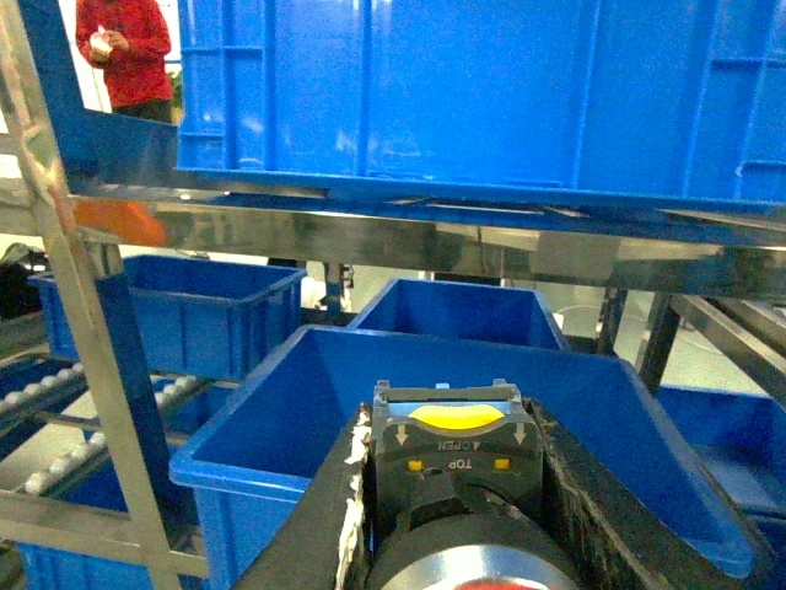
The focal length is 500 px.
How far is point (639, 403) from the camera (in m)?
0.580
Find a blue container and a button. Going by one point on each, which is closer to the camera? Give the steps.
Blue container: pixel (211, 318), depth: about 93.1 cm
Button: pixel (479, 414), depth: about 8.8 cm
Depths: 8.8 < 93.1
Answer: button
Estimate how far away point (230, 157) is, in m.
0.320
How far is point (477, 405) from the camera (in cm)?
9.2
